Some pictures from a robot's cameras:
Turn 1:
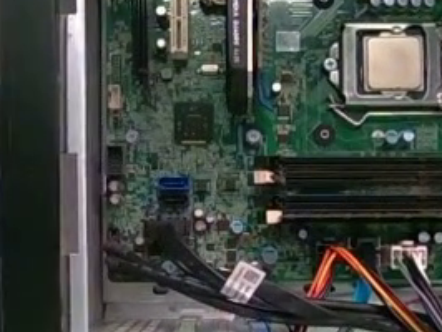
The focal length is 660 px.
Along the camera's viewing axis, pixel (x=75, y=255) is 20.7 cm out.
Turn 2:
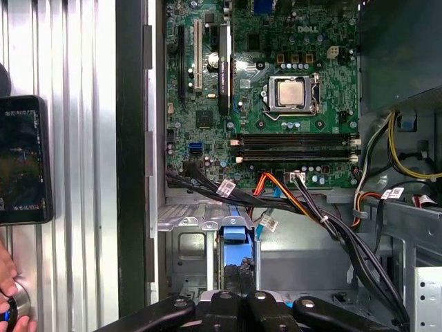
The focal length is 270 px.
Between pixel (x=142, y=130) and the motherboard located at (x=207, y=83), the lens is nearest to pixel (x=142, y=130).
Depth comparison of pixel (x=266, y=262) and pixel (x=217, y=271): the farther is pixel (x=266, y=262).
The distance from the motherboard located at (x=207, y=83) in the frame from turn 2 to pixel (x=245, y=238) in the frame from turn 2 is 21.6 cm.
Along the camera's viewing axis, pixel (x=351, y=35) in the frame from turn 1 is 36.6 cm out.
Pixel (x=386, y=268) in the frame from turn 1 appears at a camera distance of 34.4 cm.
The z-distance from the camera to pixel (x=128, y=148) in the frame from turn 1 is 36.2 cm.
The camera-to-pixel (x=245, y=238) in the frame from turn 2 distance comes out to 20.3 cm.
